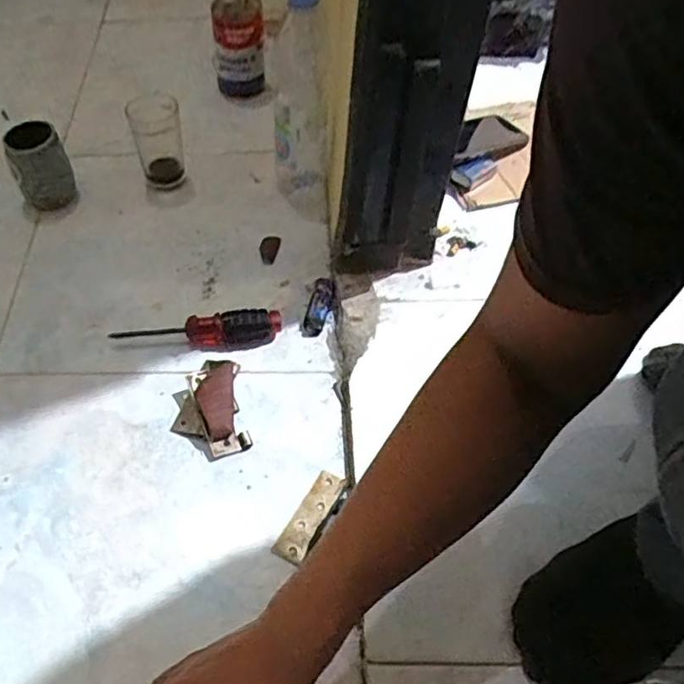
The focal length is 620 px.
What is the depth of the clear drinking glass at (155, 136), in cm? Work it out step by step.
Edge pixels: (148, 94), (172, 190)
Real span across the line of sight ~ 13.0 cm
Apparent span = sqrt((172 - 148)**2 + (190 - 94)**2) = 99 px
Depth = focal length * real span / apparent span = 620 * 13.0 / 99 = 81.4 cm
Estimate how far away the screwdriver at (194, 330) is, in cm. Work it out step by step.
Edge pixels: (109, 339), (282, 325)
Real span across the line of sight ~ 18.9 cm
Apparent span = sqrt((282 - 109)**2 + (339 - 325)**2) = 174 px
Depth = focal length * real span / apparent span = 620 * 18.9 / 174 = 67.3 cm
